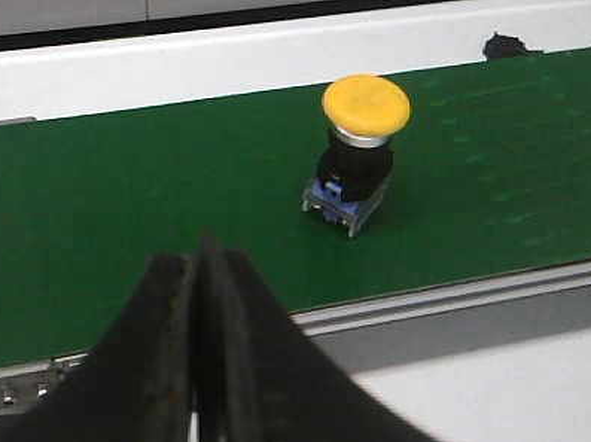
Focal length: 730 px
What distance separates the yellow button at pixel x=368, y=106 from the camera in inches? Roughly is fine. ~12 inches
